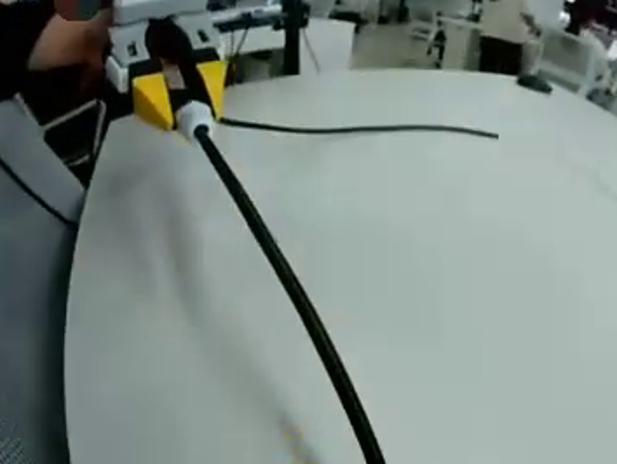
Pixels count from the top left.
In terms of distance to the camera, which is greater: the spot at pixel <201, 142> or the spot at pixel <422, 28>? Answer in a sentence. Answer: The more distant is the spot at pixel <422, 28>.
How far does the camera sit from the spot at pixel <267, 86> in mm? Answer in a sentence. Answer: It's about 640 mm away.
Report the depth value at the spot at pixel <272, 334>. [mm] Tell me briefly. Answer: Somewhere near 197 mm.
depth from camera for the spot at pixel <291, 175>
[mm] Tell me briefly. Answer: Roughly 346 mm.
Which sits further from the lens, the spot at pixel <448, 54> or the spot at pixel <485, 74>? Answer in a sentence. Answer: The spot at pixel <448, 54> is deeper.
